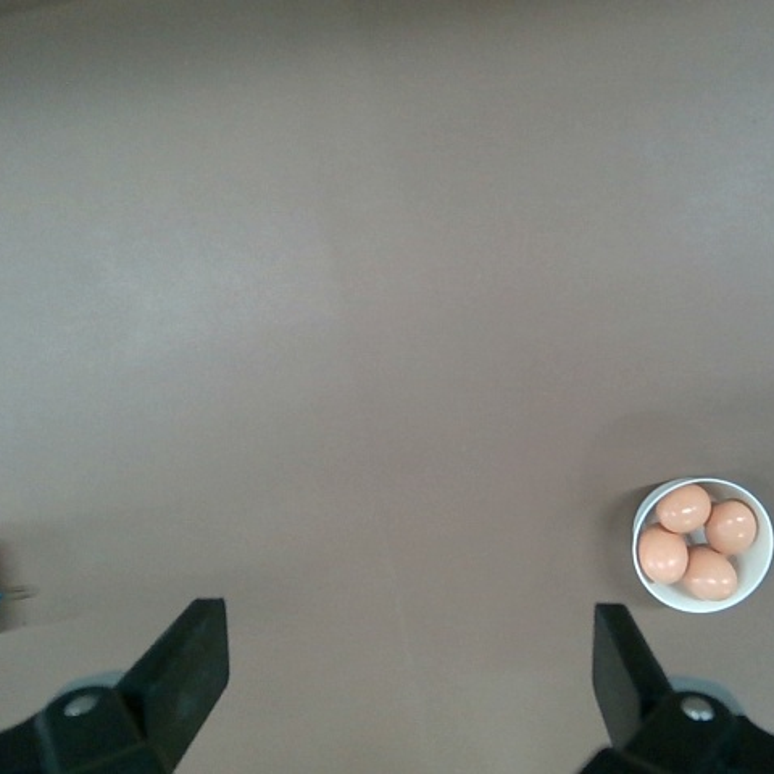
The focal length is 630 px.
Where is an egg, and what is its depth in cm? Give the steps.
Location: (663, 549)
Edge pixels: (662, 529), (662, 582)
Size in the image = 582 - 529 = 53 px
Actual size ≈ 4.3 cm
Distance = focal length · actual size / size in the image = 630 · 4.3 / 53 = 51.1 cm
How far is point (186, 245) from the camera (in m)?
0.548
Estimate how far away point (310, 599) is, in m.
0.585
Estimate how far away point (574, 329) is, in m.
0.547
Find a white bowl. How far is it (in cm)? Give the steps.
Location: (752, 563)
Edge pixels: (703, 478), (703, 611)
Size in the image = 611 - 478 = 133 px
Actual size ≈ 11.3 cm
Distance = focal length · actual size / size in the image = 630 · 11.3 / 133 = 53.5 cm
